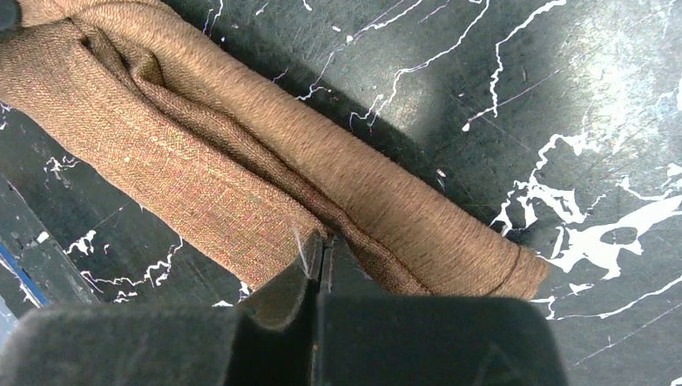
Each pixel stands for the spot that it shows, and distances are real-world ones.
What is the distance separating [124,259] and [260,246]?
11.8 cm

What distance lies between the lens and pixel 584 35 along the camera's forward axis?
0.100 m

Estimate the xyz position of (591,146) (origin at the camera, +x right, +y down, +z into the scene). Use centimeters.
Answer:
(7.4, -1.4, 10.9)

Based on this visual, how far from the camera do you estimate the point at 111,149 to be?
0.156m

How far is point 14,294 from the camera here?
30.0 cm

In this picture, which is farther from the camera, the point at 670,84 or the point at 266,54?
the point at 266,54

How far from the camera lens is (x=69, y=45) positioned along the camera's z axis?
14.6cm

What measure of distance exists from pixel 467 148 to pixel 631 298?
0.073 metres

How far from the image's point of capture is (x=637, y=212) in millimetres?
111

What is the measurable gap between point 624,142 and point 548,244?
0.039 metres

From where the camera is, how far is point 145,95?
144 mm

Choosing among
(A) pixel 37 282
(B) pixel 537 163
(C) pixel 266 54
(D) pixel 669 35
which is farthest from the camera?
(A) pixel 37 282

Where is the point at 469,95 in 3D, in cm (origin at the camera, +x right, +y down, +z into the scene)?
(4.0, -3.0, 11.7)

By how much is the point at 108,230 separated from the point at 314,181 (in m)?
0.151

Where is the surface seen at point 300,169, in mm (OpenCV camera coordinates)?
(-14, -8, 135)

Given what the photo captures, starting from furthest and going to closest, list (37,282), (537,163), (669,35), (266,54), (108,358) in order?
(37,282) > (266,54) > (537,163) > (669,35) > (108,358)

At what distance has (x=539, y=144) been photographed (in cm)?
11.4

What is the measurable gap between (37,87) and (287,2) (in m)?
0.114

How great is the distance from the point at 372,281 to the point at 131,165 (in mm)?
117

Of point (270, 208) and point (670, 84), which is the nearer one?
point (670, 84)

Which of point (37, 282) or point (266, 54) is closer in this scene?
point (266, 54)

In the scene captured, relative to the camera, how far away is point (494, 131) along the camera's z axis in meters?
0.118

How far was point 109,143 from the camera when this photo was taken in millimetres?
155
